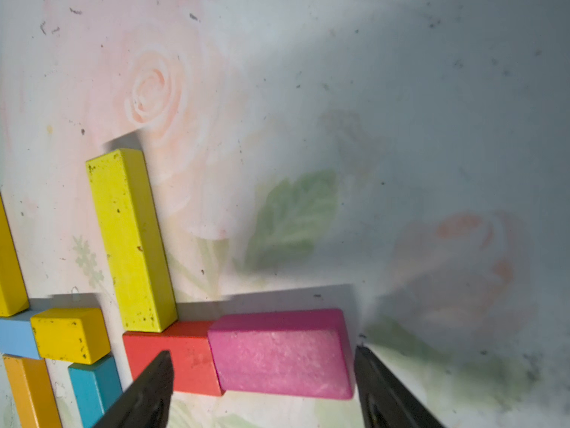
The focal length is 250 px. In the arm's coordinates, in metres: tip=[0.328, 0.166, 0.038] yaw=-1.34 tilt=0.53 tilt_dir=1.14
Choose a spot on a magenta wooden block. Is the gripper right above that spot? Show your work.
Magenta wooden block: at (285, 352)
Where the gripper would land: (266, 339)
Gap right in the image ≈ 0.007 m
Gap up in the image ≈ -0.004 m
Image right, in the arm's axes = (cos(yaw), sin(yaw)) = (cos(-1.34), sin(-1.34)) = (0.229, -0.973)
Image up, in the arm's axes = (-sin(yaw), cos(yaw)) = (0.973, 0.229)
Move = gap right · image right + gap up · image up = 0.007 · (0.229, -0.973) + (-0.004) · (0.973, 0.229) = (-0.002, -0.008) m
New position = tip + move = (0.328, 0.166) + (-0.002, -0.008) = (0.326, 0.158) m
Distance to move = √((-0.002)² + (-0.008)²) = 0.008 m
Lined up (within 0.02 m)? 0.008 < 0.02, so yes
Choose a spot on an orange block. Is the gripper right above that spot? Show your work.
Orange block: at (37, 409)
Where the gripper would land: (266, 339)
Gap right in the image ≈ -0.197 m
Gap up in the image ≈ -0.114 m
Image right, in the arm's axes = (cos(yaw), sin(yaw)) = (cos(-1.34), sin(-1.34)) = (0.229, -0.973)
Image up, in the arm's axes = (-sin(yaw), cos(yaw)) = (0.973, 0.229)
Move = gap right · image right + gap up · image up = -0.197 · (0.229, -0.973) + (-0.114) · (0.973, 0.229) = (-0.156, 0.166) m
New position = tip + move = (0.328, 0.166) + (-0.156, 0.166) = (0.172, 0.332) m
Distance to move = √((-0.156)² + 0.166²) = 0.228 m
Lined up (within 0.02 m)? 0.228 ≥ 0.02, so no
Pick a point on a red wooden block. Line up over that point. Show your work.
Red wooden block: at (184, 340)
Where the gripper would land: (266, 339)
Gap right in the image ≈ -0.043 m
Gap up in the image ≈ -0.012 m
Image right, in the arm's axes = (cos(yaw), sin(yaw)) = (cos(-1.34), sin(-1.34)) = (0.229, -0.973)
Image up, in the arm's axes = (-sin(yaw), cos(yaw)) = (0.973, 0.229)
Move = gap right · image right + gap up · image up = -0.043 · (0.229, -0.973) + (-0.012) · (0.973, 0.229) = (-0.022, 0.039) m
New position = tip + move = (0.328, 0.166) + (-0.022, 0.039) = (0.306, 0.205) m
Distance to move = √((-0.022)² + 0.039²) = 0.045 m
Lined up to begin with (within 0.02 m)? 0.045 ≥ 0.02, so no
